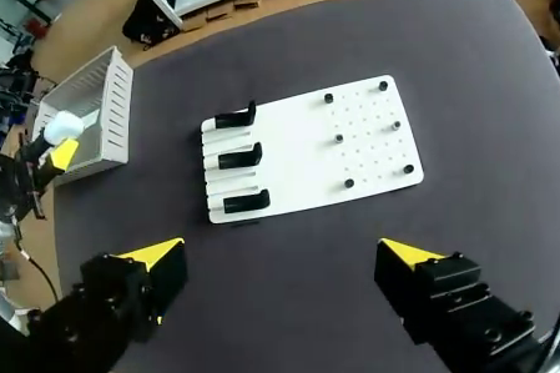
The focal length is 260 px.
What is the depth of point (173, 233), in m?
0.371
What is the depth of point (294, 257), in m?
0.327
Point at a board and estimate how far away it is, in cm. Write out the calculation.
Position in the image: (361, 130)
Endpoints: (293, 96), (318, 206)
Apparent size = √((318 − 293)² + (206 − 96)²) = 113 px
True size ≈ 15.8 cm
Distance = focal length × true size ÷ apparent size = 260 × 15.8 ÷ 113 = 36.4 cm
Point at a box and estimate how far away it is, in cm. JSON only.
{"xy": [105, 110], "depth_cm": 37.4}
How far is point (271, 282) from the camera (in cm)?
32.4
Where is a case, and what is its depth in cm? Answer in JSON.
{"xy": [62, 125], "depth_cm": 21.6}
